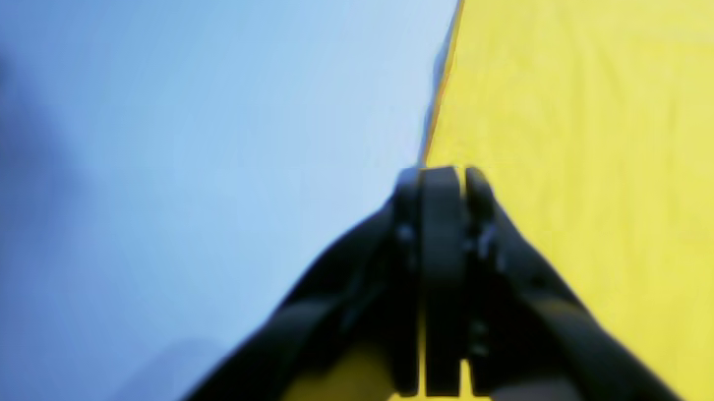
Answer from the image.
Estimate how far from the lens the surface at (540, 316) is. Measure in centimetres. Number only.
7.2

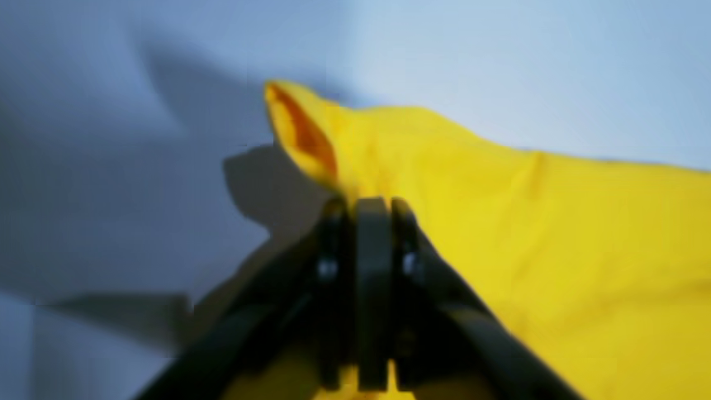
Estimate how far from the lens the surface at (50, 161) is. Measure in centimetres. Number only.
15.0

